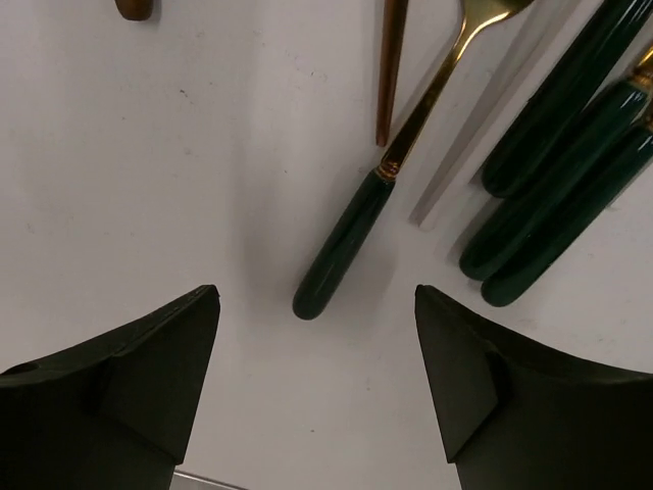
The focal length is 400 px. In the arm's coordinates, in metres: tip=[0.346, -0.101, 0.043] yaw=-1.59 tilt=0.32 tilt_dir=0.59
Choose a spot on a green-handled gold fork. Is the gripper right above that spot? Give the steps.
Green-handled gold fork: pixel (347, 240)
Where the gripper would land: (325, 259)
Error right in the picture ~ 0.009 m
Error up in the picture ~ 0.011 m
Picture right, in the arm's axes = (cos(yaw), sin(yaw)) = (cos(-1.59), sin(-1.59)) = (-0.019, -1.000)
Picture up, in the arm's axes = (-sin(yaw), cos(yaw)) = (1.000, -0.019)
Move = error right * picture right + error up * picture up = 0.009 * (-0.019, -1.000) + 0.011 * (1.000, -0.019) = (0.011, -0.009) m
Goal = tip + move = (0.346, -0.101) + (0.011, -0.009) = (0.357, -0.110) m
Length of the move = sqrt(0.011**2 + (-0.009)**2) = 0.014 m
Lined up (within 0.02 m)? 0.014 < 0.02, so yes
